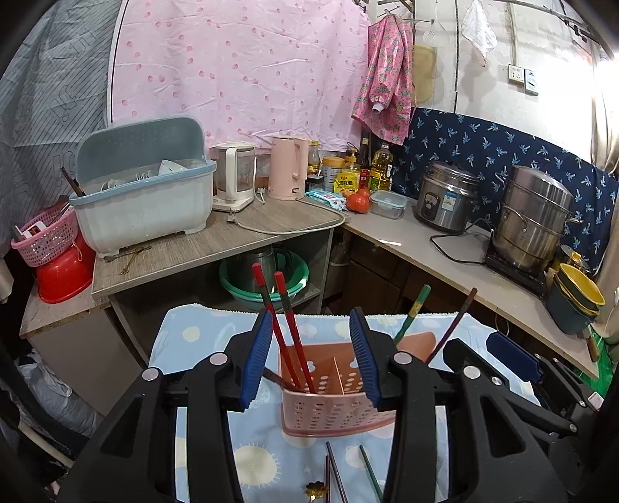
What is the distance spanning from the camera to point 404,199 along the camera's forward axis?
0.95 meters

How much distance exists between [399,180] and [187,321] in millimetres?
1282

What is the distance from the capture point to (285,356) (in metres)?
0.23

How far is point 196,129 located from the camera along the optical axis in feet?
1.86

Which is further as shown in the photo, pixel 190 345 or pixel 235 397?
pixel 190 345

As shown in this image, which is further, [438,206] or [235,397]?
[438,206]

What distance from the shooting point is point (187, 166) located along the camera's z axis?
63.2cm

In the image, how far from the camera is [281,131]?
90.4 cm

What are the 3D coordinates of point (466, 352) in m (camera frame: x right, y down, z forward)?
(0.092, 0.060, 0.109)

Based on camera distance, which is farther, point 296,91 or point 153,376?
point 296,91

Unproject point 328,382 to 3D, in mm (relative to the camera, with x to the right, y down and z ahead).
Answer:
(23, 164, 267)

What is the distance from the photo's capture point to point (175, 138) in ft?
1.88

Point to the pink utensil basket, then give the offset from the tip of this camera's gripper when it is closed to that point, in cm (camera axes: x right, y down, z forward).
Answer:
[336, 402], offset (2.5, 11.0, 6.5)

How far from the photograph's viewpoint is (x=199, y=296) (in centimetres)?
85.3

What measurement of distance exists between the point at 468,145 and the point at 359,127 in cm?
57.4

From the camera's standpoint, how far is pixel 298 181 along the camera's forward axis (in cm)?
88.0

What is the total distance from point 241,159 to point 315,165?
1.436 ft

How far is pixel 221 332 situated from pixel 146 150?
585mm
